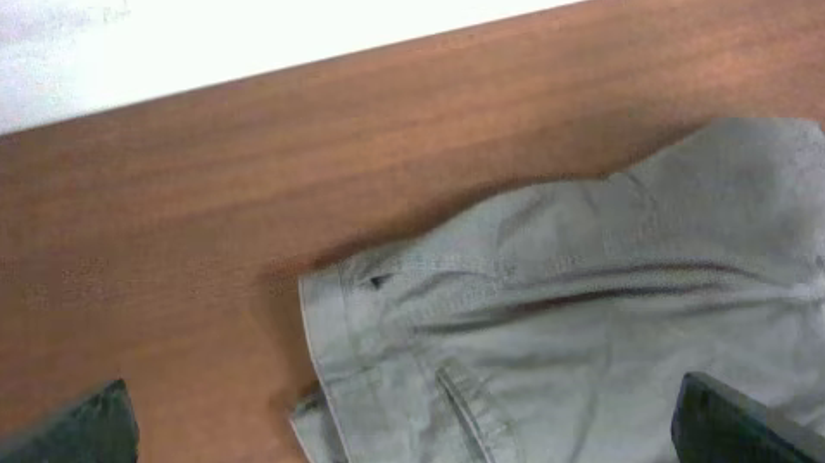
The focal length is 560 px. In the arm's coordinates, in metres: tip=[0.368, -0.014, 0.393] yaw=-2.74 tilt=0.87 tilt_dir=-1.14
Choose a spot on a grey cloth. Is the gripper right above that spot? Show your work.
Grey cloth: at (513, 330)
Where the gripper would land: (426, 446)
Gap right in the picture: about 0.072 m
Gap up in the picture: about 0.089 m
Picture right, in the arm's axes = (cos(yaw), sin(yaw)) = (cos(-2.74), sin(-2.74)) = (-0.920, -0.391)
Picture up, in the arm's axes = (-sin(yaw), cos(yaw)) = (0.391, -0.920)
Move = gap right * picture right + gap up * picture up = 0.072 * (-0.920, -0.391) + 0.089 * (0.391, -0.920) = (-0.031, -0.110) m
New position = tip + move = (0.368, -0.014) + (-0.031, -0.110) = (0.337, -0.124) m
Distance to move = sqrt((-0.031)^2 + (-0.110)^2) = 0.114 m
Lined up (within 0.02 m)? 0.114 >= 0.02, so no
